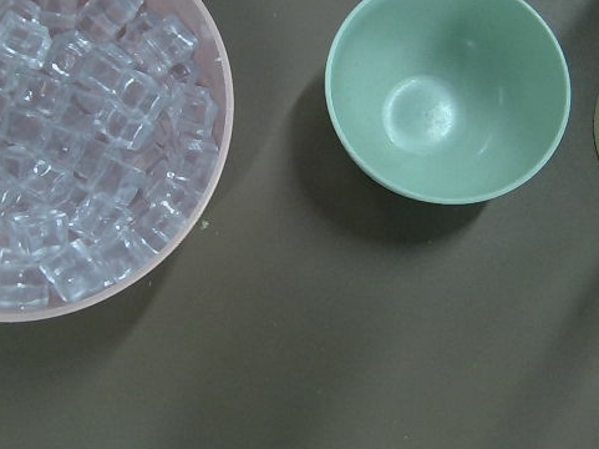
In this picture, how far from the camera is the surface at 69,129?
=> The depth is 32.5 cm.
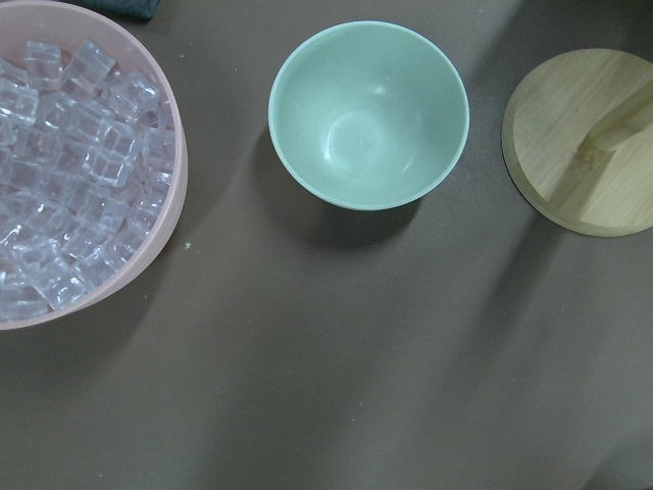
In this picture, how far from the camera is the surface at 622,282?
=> The depth is 35.2 cm.
